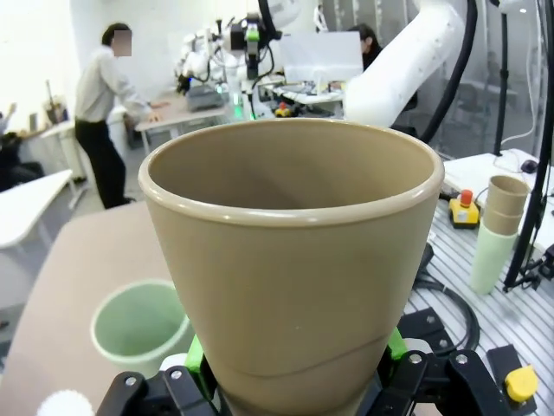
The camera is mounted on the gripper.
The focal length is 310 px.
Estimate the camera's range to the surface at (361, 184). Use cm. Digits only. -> 11
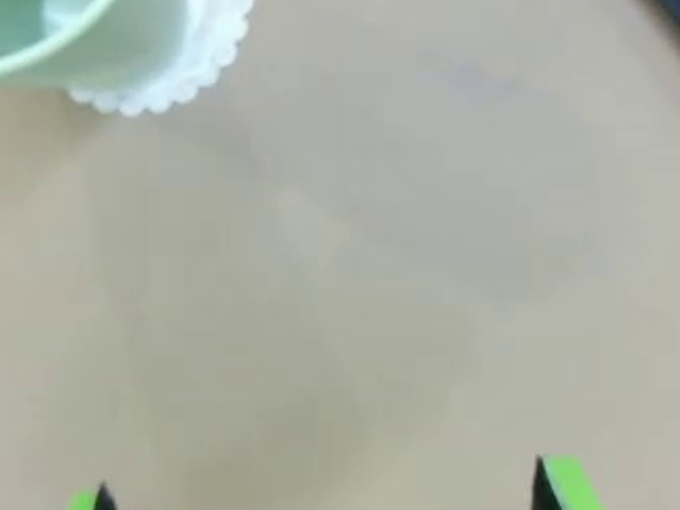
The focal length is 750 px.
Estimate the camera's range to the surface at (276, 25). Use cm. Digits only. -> 31
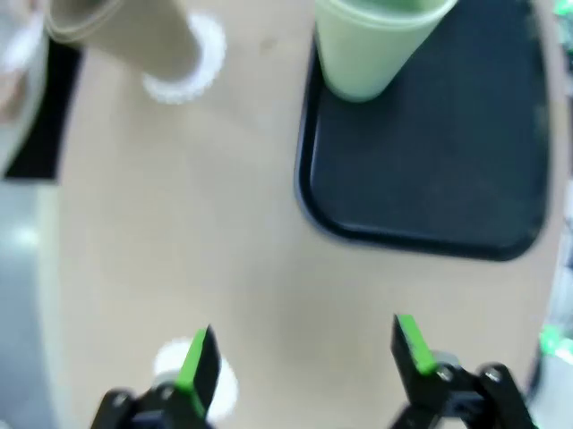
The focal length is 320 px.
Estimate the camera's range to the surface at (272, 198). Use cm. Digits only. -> 30
